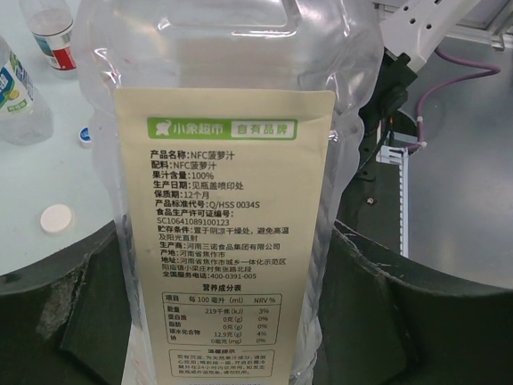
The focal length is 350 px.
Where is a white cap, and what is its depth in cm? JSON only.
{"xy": [55, 217], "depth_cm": 45.0}
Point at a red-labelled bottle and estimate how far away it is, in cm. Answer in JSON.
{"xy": [45, 20], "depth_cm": 48.5}
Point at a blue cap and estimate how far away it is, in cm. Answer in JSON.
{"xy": [84, 135], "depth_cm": 50.2}
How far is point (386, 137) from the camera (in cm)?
48.5
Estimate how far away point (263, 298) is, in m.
0.109
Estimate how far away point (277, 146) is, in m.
0.088
